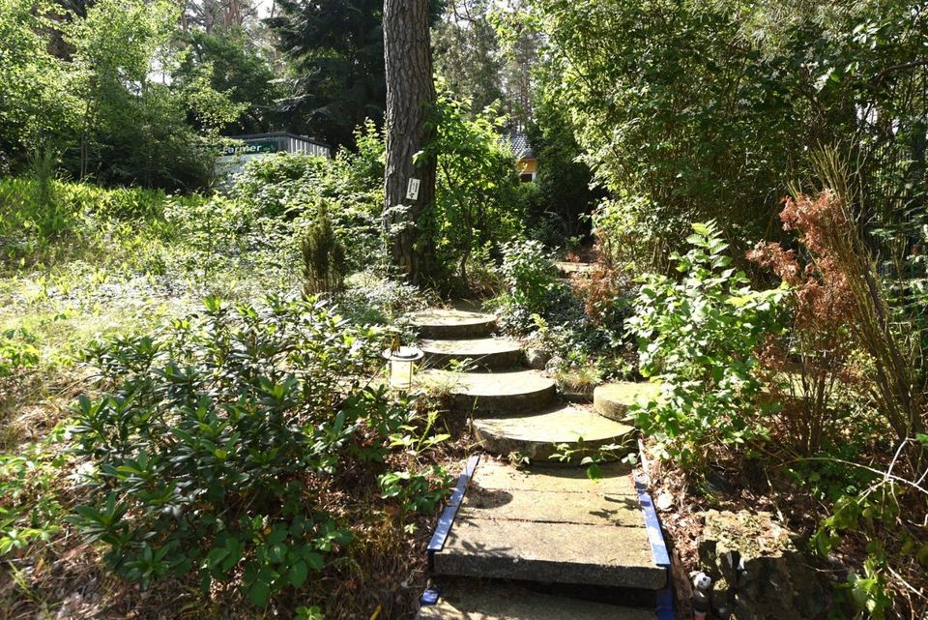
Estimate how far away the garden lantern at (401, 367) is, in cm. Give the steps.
Endpoints: (403, 346), (403, 389)
Physical span ≈ 25.9 cm
Span in the image = 389 − 346 = 43 px
Focal length ≈ 520 px
Distance from the camera = focal length × physical span ÷ span in the image = 520 × 25.9 ÷ 43 = 313.2 cm
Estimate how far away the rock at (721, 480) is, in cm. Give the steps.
Endpoints: (707, 474), (735, 493)
Physical span ≈ 17.1 cm
Span in the image = √((735 − 707)² + (493 − 474)²) = 34 px
Distance from the camera = focal length × physical span ÷ span in the image = 520 × 17.1 ÷ 34 = 261.5 cm
